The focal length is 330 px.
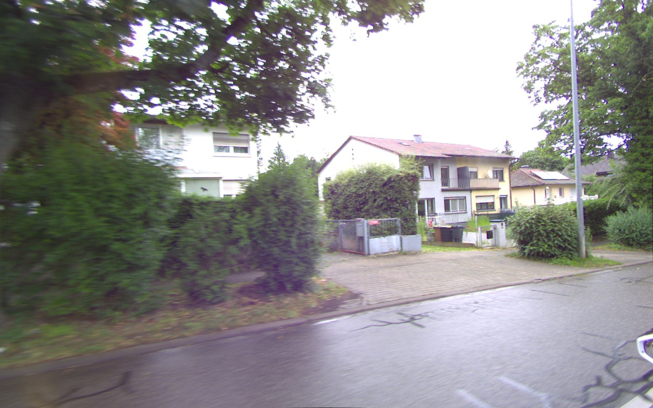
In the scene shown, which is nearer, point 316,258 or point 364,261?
point 316,258

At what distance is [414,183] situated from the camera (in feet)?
40.0

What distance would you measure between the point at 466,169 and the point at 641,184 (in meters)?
16.4

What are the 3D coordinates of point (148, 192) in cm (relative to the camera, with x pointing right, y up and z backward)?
(-257, 19, -476)

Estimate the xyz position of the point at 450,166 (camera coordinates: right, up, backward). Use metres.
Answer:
(11.64, 3.73, -32.11)

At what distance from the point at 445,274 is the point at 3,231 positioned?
826 centimetres

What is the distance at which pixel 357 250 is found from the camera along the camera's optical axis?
36.7 ft

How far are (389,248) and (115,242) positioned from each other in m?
8.65

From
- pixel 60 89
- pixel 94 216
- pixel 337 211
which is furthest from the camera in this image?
pixel 337 211

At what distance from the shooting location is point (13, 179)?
474 centimetres

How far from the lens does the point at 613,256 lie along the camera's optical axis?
11087mm

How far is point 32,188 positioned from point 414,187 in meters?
10.5

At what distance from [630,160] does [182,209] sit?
1885 centimetres

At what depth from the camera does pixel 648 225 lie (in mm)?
14566

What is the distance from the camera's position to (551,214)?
11.2 meters

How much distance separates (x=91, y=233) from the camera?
14.4 feet

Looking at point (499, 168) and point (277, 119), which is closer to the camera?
point (277, 119)

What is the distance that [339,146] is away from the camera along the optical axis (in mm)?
34134

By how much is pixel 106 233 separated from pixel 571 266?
37.4 feet

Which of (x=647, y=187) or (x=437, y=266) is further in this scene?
(x=647, y=187)

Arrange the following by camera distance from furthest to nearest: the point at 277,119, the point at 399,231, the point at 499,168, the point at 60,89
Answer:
1. the point at 499,168
2. the point at 399,231
3. the point at 277,119
4. the point at 60,89

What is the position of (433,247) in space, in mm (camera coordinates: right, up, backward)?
(4076, -1531, -13061)

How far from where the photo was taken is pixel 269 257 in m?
6.07
